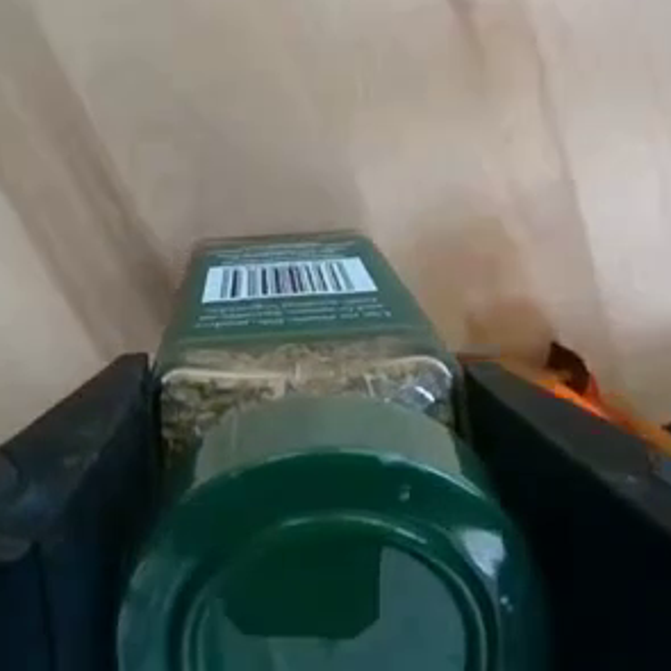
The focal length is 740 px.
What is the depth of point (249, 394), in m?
0.091
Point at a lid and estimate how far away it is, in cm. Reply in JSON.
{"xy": [333, 558], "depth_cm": 6.8}
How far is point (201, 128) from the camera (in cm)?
16.2
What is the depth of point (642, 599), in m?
0.068
